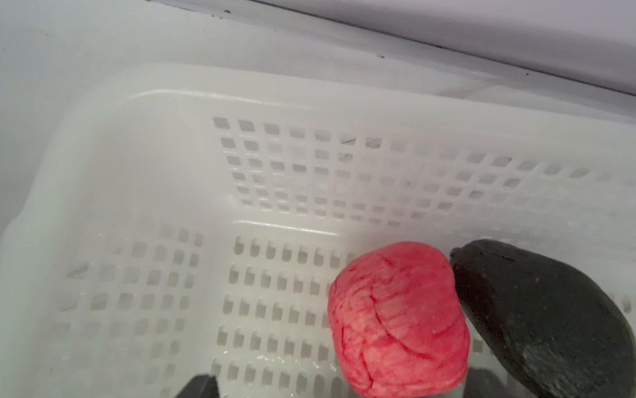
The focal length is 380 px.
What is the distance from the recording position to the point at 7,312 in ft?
0.43

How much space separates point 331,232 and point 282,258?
32 mm

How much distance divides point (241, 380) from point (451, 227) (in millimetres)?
141

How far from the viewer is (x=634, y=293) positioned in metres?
0.22

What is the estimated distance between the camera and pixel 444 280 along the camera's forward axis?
0.17 m

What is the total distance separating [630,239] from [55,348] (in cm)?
25.9

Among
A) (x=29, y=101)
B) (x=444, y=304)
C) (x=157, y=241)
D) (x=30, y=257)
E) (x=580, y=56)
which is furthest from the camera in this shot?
(x=29, y=101)

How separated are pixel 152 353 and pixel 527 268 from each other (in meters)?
0.18

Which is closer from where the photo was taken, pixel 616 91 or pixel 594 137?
pixel 594 137

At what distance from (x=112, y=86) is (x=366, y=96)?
0.10m

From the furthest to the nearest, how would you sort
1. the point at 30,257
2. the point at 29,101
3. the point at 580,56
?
the point at 29,101, the point at 580,56, the point at 30,257

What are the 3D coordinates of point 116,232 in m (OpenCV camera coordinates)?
(-0.079, 0.012, 0.157)

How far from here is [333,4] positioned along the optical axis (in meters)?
0.27

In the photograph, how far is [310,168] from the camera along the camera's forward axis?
0.587 ft

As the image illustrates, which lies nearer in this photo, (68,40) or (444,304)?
(444,304)

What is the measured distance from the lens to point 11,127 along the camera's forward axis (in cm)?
26.0

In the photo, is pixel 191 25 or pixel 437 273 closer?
pixel 437 273

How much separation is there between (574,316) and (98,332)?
0.651 feet

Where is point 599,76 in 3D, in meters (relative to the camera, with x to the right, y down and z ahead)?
(0.197, -0.080, 0.252)

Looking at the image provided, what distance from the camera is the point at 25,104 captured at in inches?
10.36

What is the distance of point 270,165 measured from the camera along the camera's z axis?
7.14 inches

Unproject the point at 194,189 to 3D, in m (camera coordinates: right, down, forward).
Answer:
(-0.060, -0.005, 0.193)

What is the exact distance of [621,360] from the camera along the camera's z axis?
16.2cm
